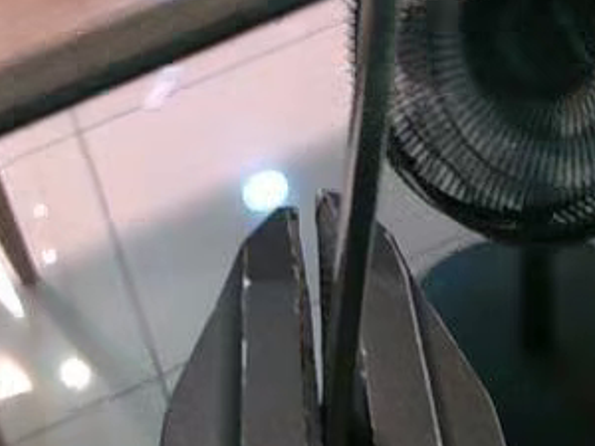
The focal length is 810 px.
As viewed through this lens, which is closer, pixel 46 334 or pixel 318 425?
pixel 318 425

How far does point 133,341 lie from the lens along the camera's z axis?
3.404ft

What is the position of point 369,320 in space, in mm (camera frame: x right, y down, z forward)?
(7, 9, 80)

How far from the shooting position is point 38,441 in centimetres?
96.5

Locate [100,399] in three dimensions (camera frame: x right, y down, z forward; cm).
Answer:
(-23.8, 21.0, 99.2)

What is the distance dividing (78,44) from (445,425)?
23.9 cm

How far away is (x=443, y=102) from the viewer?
2.119ft

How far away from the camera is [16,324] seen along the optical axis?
1.080 m

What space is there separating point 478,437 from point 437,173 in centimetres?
58.3

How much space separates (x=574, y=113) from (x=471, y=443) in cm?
59.6

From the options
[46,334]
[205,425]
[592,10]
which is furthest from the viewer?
[46,334]

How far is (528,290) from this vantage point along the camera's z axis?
35.15 inches

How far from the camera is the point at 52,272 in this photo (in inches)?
44.49

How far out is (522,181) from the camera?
0.638m

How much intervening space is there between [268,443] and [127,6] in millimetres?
241

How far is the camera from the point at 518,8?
621 millimetres

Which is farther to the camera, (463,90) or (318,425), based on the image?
(463,90)

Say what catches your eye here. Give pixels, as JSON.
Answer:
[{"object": "thin metal utensil handle", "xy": [373, 10]}]
